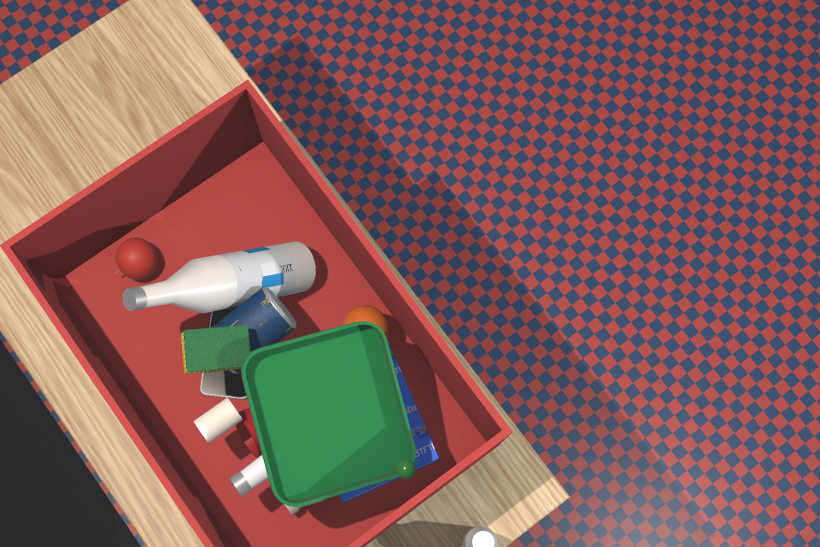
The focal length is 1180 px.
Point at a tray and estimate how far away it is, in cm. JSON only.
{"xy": [327, 412], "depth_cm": 159.5}
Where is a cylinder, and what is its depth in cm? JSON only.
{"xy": [218, 420], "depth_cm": 159.3}
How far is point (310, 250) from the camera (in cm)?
179.7
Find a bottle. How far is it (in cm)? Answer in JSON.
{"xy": [229, 279], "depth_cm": 161.7}
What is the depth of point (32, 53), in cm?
284.2
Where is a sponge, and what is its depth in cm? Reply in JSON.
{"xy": [214, 349], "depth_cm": 156.9}
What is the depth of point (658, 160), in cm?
280.4
